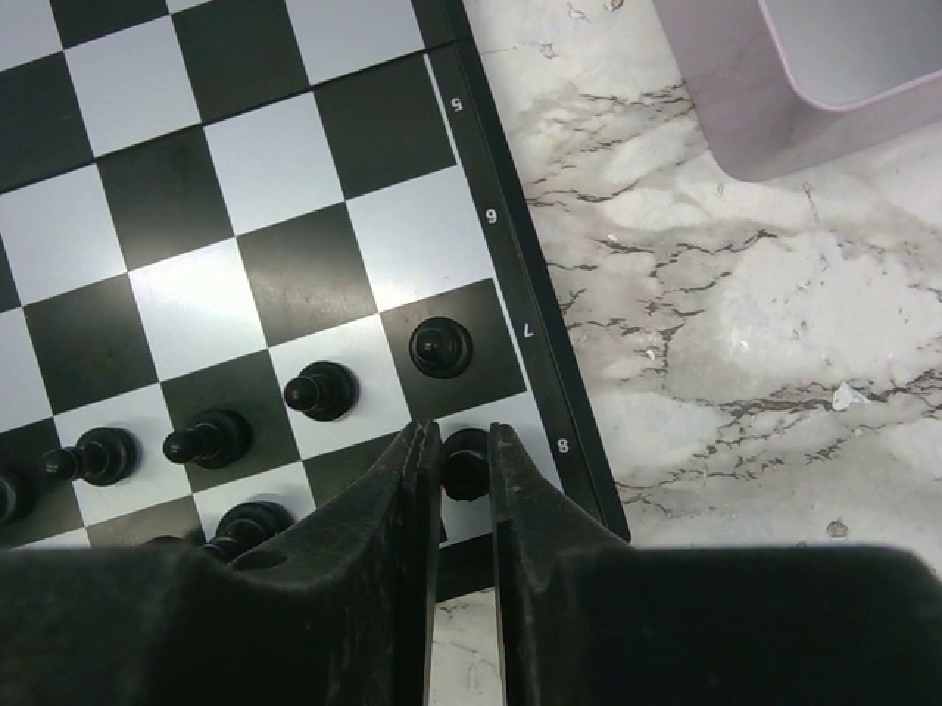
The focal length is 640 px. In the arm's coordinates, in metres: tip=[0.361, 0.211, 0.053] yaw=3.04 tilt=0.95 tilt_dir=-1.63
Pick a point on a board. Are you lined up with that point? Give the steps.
Board: at (190, 191)
Where the gripper would land if lowered vertically: (470, 434)
Error right in the image ≈ -0.076 m
Error up in the image ≈ 0.067 m
Image right, in the arm's axes = (cos(yaw), sin(yaw)) = (cos(3.04), sin(3.04)) = (-0.995, 0.101)
Image up, in the arm's axes = (-sin(yaw), cos(yaw)) = (-0.101, -0.995)
Move = error right × image right + error up × image up = -0.076 × (-0.995, 0.101) + 0.067 × (-0.101, -0.995) = (0.069, -0.074) m
Target = tip + move = (0.361, 0.211) + (0.069, -0.074) = (0.430, 0.137) m
Length of the move = √(0.069² + (-0.074)²) = 0.101 m
Lined up (within 0.02 m)? 0.101 ≥ 0.02, so no
